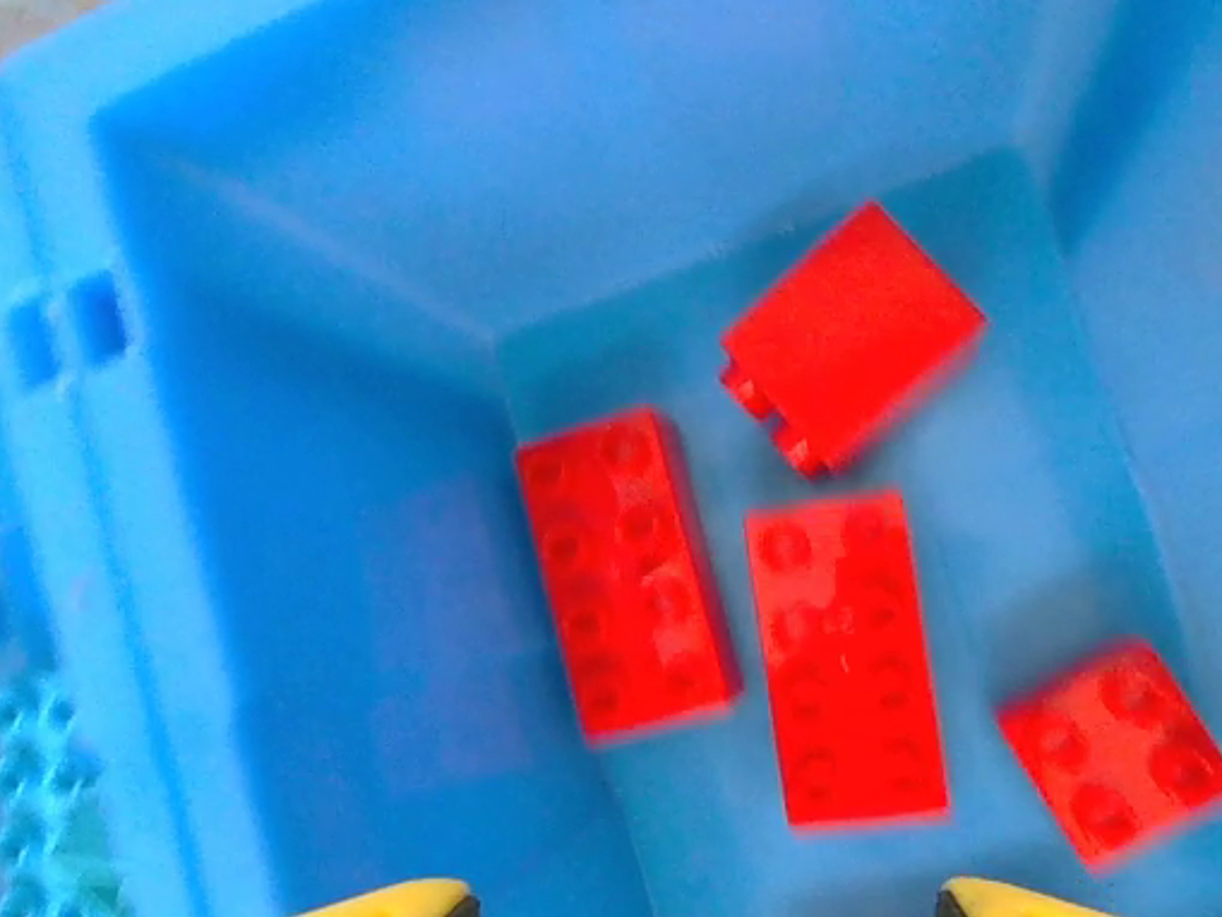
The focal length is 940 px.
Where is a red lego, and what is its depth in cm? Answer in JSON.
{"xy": [831, 354], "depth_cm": 17.4}
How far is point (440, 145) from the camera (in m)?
0.142
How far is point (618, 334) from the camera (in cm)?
21.1
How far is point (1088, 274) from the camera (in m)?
0.179
